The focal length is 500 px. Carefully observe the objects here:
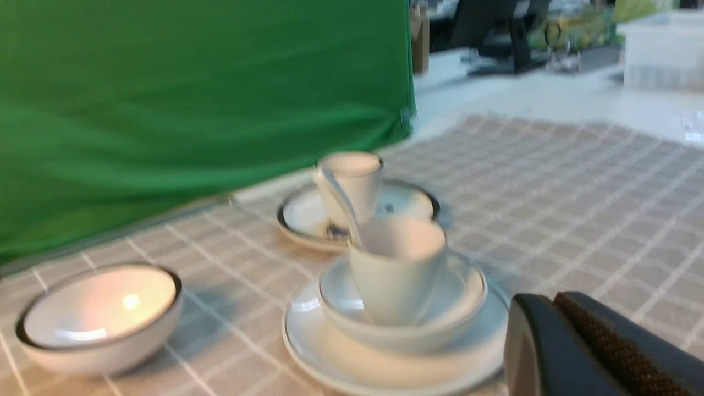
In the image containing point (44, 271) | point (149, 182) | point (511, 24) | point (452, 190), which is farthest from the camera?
point (511, 24)

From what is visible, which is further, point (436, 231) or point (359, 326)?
point (436, 231)

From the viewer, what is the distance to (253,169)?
2.368ft

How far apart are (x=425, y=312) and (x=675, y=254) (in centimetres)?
28.6

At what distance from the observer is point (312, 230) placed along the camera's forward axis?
56.5 cm

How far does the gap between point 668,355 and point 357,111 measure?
771mm

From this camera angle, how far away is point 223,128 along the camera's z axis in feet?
2.229

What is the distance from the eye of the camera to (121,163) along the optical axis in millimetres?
601

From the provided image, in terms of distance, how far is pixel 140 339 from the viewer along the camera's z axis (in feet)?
1.108

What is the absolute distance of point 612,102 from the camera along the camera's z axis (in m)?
1.074

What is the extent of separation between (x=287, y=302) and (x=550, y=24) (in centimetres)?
145.6

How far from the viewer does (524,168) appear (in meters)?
0.737

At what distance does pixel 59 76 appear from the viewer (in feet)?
1.768

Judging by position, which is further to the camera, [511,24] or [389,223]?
[511,24]

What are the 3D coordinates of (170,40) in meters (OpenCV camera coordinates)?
(-0.223, -0.200, 0.608)

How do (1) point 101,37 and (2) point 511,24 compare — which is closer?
(1) point 101,37

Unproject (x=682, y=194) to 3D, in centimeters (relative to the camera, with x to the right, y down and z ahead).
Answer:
(40.9, -1.2, 62.0)

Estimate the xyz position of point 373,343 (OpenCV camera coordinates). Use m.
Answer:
(0.014, 0.098, 0.351)

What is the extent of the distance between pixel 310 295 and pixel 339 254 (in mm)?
101

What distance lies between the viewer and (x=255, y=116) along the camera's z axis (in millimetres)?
709

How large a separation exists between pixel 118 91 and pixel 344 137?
0.354 meters

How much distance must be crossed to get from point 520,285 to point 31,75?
53.6 cm

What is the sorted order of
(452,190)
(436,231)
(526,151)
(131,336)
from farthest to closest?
(526,151), (452,190), (436,231), (131,336)
